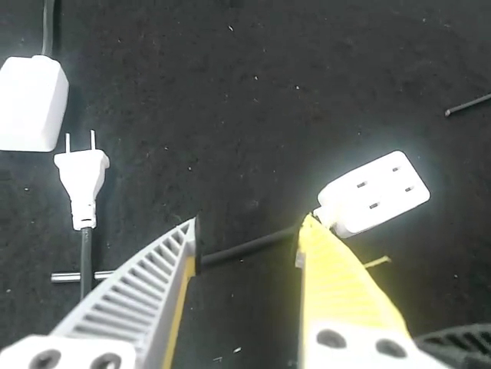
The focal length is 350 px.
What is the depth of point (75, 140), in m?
0.20
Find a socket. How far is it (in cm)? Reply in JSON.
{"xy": [376, 193], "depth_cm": 17.7}
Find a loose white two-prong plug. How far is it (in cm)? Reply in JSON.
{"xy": [80, 173], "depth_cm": 17.6}
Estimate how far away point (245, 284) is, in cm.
17.3
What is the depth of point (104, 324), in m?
0.08
